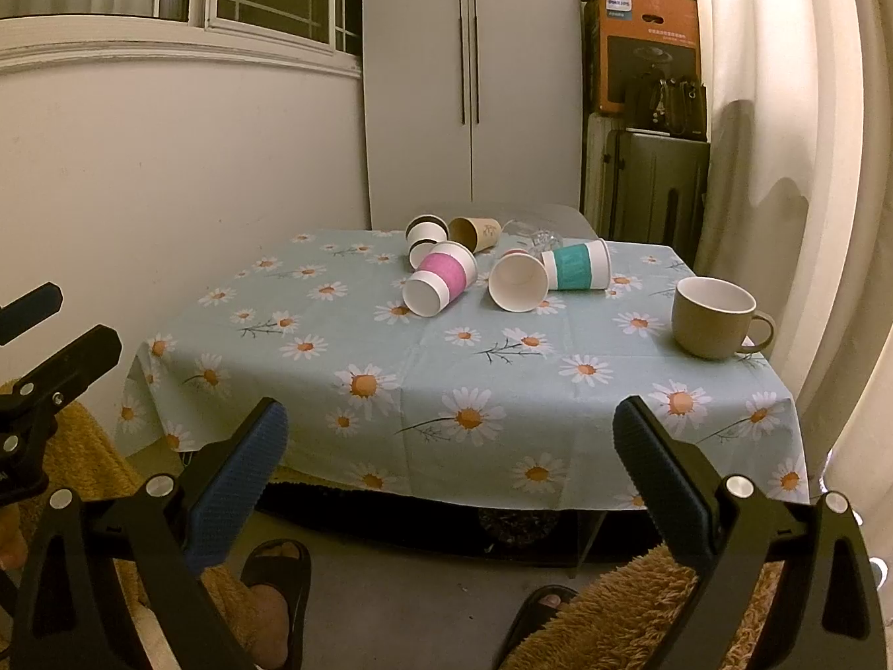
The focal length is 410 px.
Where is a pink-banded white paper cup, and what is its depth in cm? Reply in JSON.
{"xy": [446, 271], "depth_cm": 49.9}
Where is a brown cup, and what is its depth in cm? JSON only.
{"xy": [714, 312], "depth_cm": 34.6}
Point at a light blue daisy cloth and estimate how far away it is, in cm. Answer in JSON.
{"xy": [472, 405], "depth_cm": 35.9}
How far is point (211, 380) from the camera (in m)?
0.415
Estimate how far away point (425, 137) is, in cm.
178.6
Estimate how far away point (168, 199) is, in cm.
77.0
